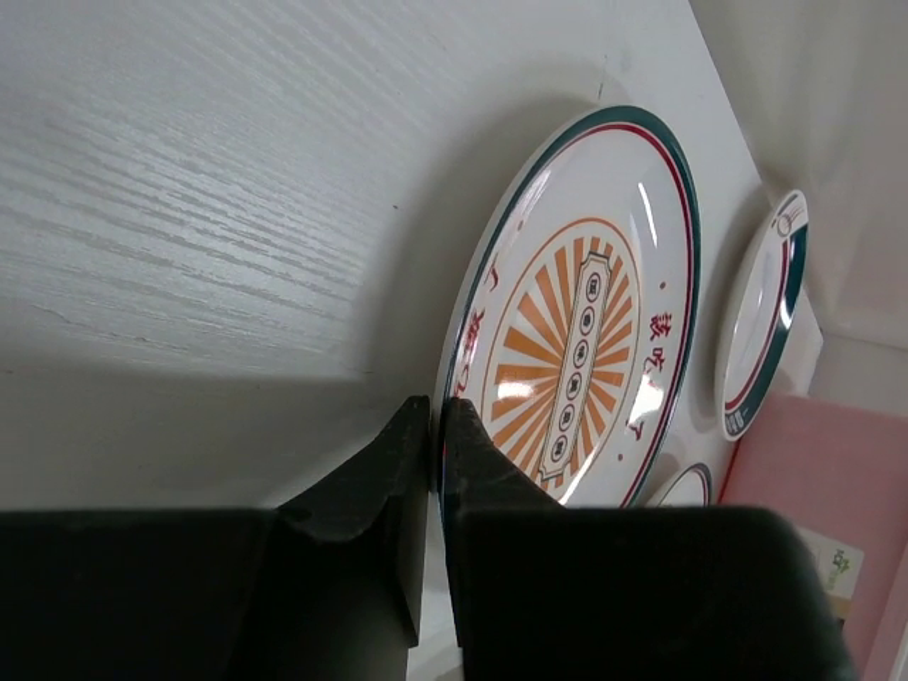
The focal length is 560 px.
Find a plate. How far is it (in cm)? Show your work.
Position in the image: (768, 284)
Opposite edges: (726, 437), (792, 192)
Apparent size = √((792 - 726)² + (437 - 192)²) = 254 px
Physical size ≈ 17.1 cm
Depth = focal length · physical size / apparent size = 560 · 17.1 / 254 = 37.7 cm
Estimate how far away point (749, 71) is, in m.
0.268
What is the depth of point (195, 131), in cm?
9.7
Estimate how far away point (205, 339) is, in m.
0.107
